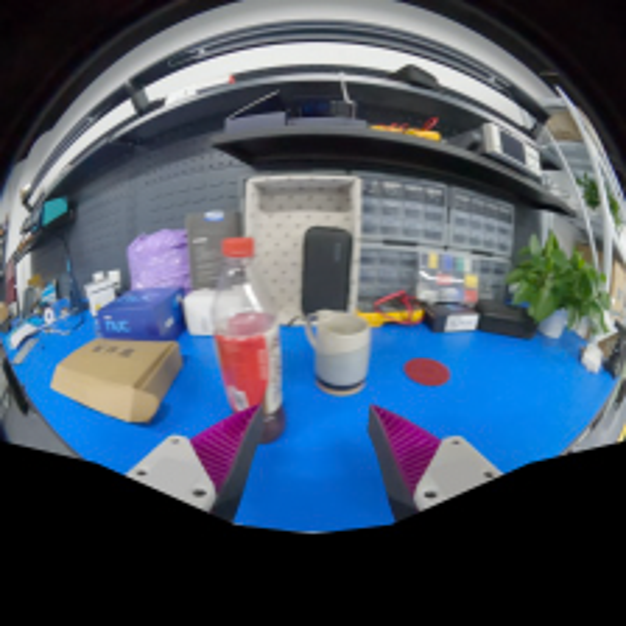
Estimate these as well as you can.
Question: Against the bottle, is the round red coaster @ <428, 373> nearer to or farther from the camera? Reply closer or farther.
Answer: farther

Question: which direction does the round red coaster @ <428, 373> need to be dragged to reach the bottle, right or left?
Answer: left

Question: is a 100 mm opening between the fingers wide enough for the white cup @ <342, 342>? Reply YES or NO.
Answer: YES

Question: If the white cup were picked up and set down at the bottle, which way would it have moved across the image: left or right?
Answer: left

